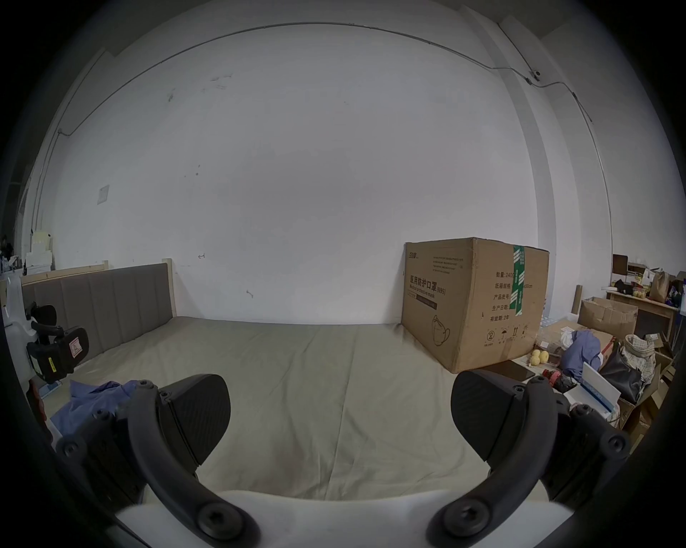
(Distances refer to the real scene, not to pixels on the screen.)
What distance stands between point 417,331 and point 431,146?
1.186m

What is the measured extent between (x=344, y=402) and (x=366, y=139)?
134.4 cm

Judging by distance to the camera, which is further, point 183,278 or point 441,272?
point 183,278

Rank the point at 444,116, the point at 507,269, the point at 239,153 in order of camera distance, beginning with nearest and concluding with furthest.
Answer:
the point at 507,269
the point at 239,153
the point at 444,116

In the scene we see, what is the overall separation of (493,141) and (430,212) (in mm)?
1008

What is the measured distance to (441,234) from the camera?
119.5 centimetres

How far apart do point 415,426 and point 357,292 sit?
0.841m

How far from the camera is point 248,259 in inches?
43.29

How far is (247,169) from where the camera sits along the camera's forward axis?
3.397 ft

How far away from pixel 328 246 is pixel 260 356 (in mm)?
686

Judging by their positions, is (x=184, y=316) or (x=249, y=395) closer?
(x=249, y=395)

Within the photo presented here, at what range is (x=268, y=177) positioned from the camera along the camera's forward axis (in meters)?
1.057

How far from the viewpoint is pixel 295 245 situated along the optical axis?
3.676ft

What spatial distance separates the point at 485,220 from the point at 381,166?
849 millimetres

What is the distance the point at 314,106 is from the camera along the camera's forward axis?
1.022 m

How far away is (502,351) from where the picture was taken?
63.7 centimetres

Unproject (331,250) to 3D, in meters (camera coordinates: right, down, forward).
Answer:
(-0.065, -0.138, 1.143)

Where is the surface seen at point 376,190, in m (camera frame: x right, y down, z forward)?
(0.194, -0.496, 1.127)

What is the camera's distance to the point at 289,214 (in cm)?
109.6

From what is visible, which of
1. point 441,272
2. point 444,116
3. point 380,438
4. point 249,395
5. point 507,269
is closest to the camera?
point 380,438

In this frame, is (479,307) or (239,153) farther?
(239,153)

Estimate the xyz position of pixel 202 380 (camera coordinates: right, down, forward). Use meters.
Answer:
(-0.059, 0.045, 0.065)

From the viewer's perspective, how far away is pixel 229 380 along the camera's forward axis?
54.1cm
